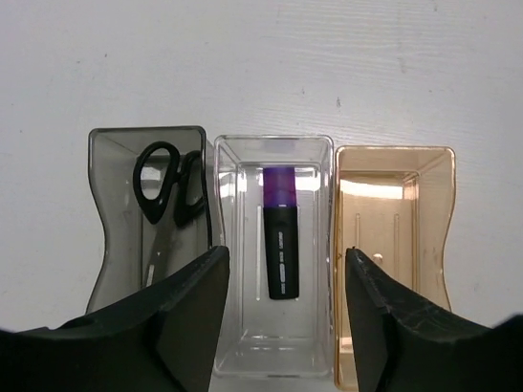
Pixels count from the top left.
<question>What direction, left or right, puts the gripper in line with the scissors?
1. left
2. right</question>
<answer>1</answer>
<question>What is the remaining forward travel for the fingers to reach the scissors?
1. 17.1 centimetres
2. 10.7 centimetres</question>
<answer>2</answer>
